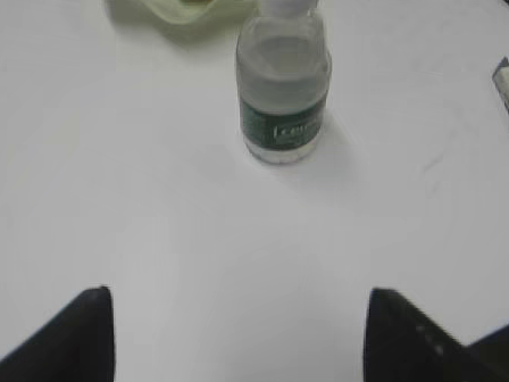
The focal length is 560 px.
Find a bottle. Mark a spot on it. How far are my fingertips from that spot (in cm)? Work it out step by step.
Where the fingertips would meet: pixel (237, 343), depth ≈ 12.0 cm
Bottle: pixel (282, 59), depth ≈ 31.2 cm
Ahead = object depth − fingertip depth = 31.2 − 12.0 = 19.2 cm
Right of the fingertips ≈ 2.9 cm
Down from the fingertips ≈ -10.2 cm
Distance = √(ahead² + right² + down²) = √(19.2² + 2.9² + (-10.2)²) = 21.9 cm
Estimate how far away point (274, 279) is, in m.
0.383
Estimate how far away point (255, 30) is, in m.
0.305
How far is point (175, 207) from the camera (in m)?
0.410
